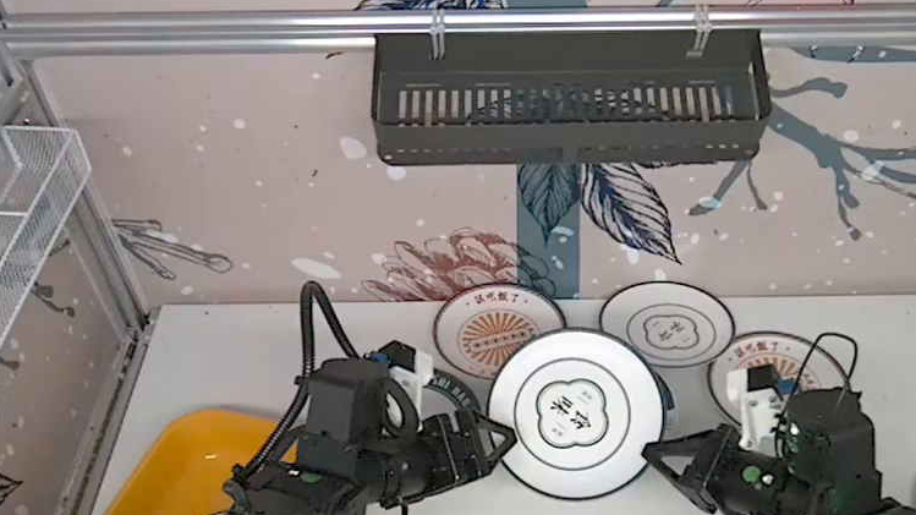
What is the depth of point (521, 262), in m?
1.22
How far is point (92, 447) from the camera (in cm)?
115.0
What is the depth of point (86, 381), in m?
1.18
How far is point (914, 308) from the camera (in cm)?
121.9
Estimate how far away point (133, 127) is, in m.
1.06
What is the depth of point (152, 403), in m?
1.15
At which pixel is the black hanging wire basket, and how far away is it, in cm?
(497, 105), 106.8 cm
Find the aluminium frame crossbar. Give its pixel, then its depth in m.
(473, 27), 0.938 m
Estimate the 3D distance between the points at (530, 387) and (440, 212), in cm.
36.0
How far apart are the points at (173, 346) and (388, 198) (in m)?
0.35
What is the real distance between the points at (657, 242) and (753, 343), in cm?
18.8
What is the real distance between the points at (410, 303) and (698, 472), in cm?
60.4
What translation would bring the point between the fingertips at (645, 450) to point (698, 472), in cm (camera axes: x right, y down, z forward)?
3.2, 1.2, -10.2
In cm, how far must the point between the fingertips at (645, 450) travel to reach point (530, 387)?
13.3
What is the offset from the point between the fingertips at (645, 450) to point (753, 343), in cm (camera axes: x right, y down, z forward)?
18.7, -12.0, 29.2
